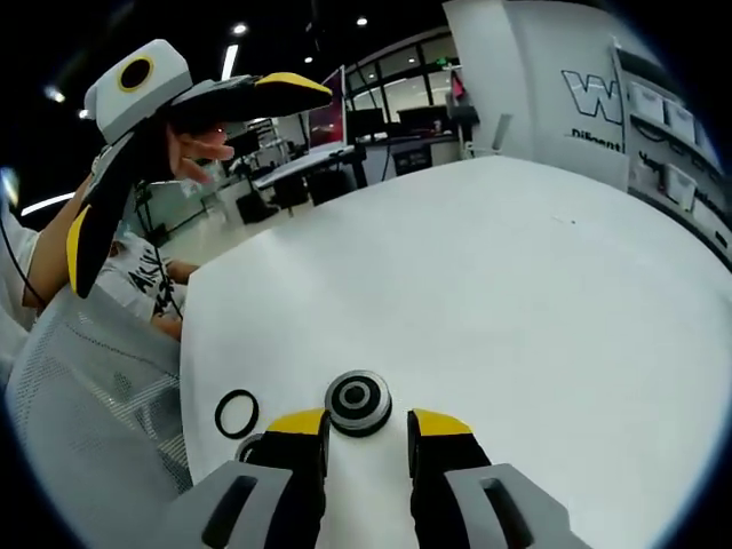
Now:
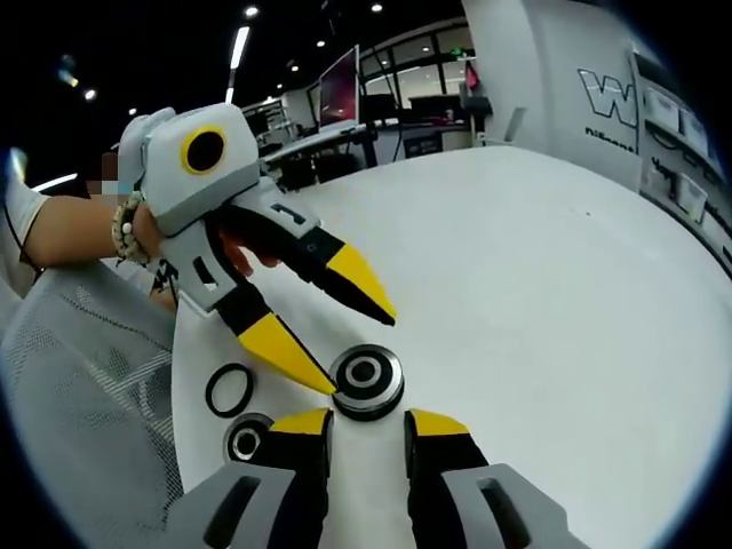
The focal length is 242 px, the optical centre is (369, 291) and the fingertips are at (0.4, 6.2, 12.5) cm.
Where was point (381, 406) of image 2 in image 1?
[372, 424]
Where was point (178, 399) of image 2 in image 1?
[189, 423]
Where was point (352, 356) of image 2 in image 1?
[345, 381]
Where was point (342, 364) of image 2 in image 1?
[336, 388]
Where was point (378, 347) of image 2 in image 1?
[367, 372]
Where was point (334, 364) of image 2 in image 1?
[329, 389]
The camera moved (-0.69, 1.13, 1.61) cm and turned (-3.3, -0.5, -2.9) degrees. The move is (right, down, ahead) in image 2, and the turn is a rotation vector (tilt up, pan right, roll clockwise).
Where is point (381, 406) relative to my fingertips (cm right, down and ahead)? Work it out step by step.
In image 1: (372, 424)
Lens distortion: too large to triangulate
Depth ≈ 11.4 cm
Right of the camera ≈ 0.6 cm
Down from the camera ≈ 5.9 cm
From the fingertips = (right, down, depth) − fingertips = (0.6, 5.9, 11.4) − (0.4, 6.2, 12.5) = (0.2, -0.3, -1.1) cm
Is that point where the fingertips would close? yes
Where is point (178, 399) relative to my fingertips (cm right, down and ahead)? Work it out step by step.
In image 1: (189, 423)
Lens distortion: too large to triangulate
Depth ≈ 14.3 cm
Right of the camera ≈ -16.2 cm
Down from the camera ≈ 9.2 cm
From the fingertips = (right, down, depth) − fingertips = (-16.2, 9.2, 14.3) − (0.4, 6.2, 12.5) = (-16.6, 3.0, 1.8) cm
Is that point where the fingertips would close? no
